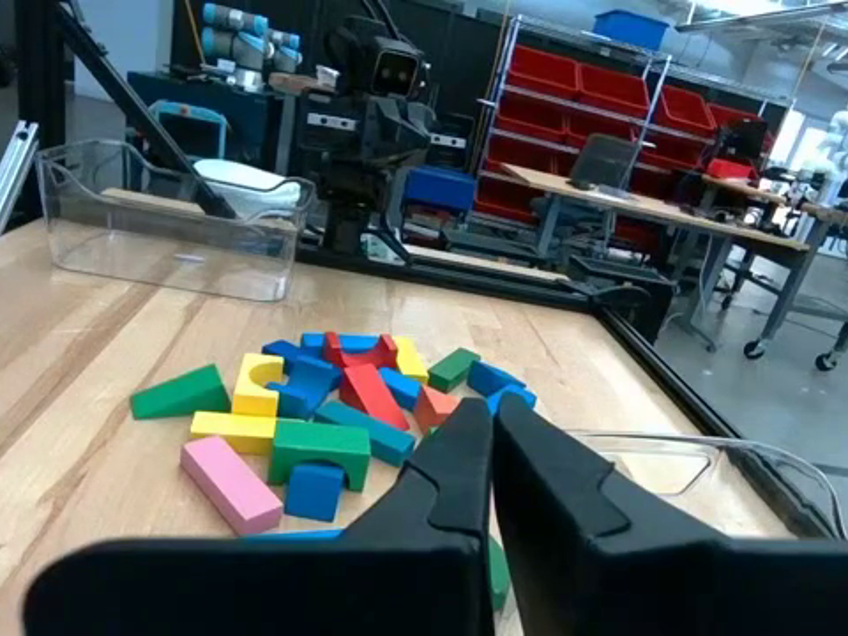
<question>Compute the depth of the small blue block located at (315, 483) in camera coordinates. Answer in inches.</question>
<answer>13.0 in.</answer>
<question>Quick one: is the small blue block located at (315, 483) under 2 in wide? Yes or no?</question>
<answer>Yes.</answer>
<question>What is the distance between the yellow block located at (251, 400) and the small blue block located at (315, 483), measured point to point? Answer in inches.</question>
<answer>3.4 in.</answer>
